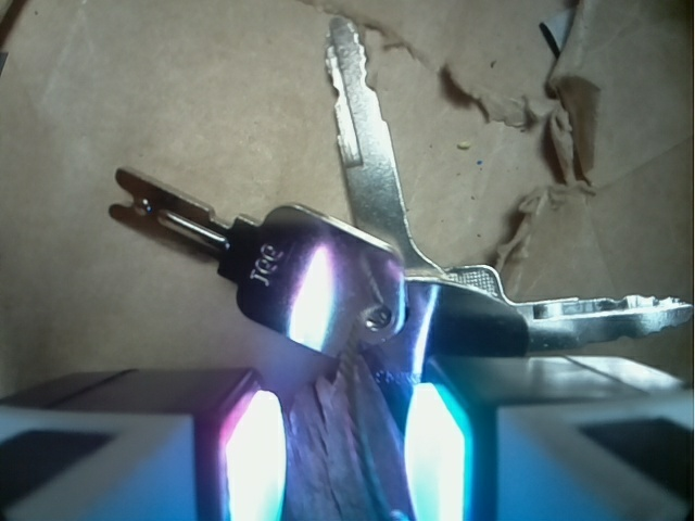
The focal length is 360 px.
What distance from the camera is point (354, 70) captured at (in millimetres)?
65

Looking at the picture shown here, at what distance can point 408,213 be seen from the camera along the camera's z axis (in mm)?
69

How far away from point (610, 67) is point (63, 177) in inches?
4.37

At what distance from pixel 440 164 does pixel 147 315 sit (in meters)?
0.061

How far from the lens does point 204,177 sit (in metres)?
0.062

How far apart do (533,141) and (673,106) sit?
0.042 m

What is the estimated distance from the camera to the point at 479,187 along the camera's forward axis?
0.071 m

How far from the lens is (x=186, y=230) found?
2.41 inches

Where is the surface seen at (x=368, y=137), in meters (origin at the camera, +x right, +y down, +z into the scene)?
(0.007, -0.024, 0.066)

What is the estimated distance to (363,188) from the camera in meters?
0.067

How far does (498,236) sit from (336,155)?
3.7 cm

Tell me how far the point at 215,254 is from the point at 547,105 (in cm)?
7.1

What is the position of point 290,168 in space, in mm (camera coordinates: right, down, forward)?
(-7, -17, 64)

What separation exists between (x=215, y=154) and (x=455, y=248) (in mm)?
48

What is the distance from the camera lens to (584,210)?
7.4 cm

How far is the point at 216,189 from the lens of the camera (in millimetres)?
62

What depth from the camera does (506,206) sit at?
72mm

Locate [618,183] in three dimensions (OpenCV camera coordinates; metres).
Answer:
(0.064, -0.018, 0.075)
